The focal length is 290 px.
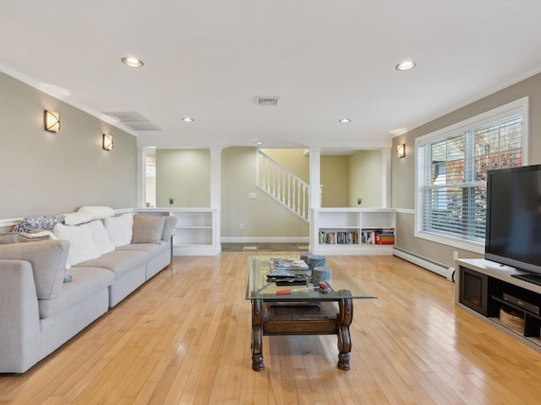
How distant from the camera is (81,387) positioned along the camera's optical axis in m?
1.68

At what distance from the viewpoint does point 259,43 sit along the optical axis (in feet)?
7.17

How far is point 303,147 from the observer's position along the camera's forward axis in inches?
231

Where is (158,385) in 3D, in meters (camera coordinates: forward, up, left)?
(1.71, -1.09, 0.67)

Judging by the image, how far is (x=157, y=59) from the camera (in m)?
2.44

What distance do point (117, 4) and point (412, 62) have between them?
2302mm

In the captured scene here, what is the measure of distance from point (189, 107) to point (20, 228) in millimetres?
2258

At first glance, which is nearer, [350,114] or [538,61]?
[538,61]

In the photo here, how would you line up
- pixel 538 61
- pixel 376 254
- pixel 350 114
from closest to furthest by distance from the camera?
pixel 538 61
pixel 350 114
pixel 376 254

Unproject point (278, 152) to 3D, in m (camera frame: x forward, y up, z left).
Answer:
(7.89, 1.36, -0.20)

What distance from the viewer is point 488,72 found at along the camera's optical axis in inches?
109

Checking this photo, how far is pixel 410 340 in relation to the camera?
228cm

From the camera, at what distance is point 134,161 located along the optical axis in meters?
5.38

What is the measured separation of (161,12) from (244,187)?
534 cm

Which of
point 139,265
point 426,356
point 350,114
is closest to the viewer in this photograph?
point 426,356

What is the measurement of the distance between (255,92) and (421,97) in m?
1.96

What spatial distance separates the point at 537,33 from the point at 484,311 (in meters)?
2.27

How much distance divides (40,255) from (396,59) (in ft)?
10.00

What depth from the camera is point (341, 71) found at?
8.83ft

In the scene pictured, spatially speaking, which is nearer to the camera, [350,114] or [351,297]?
[351,297]

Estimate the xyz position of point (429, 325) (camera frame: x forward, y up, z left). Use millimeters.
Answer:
(2546, -1073, -1390)

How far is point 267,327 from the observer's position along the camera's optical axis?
1.93 meters

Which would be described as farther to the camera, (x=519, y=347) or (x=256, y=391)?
(x=519, y=347)
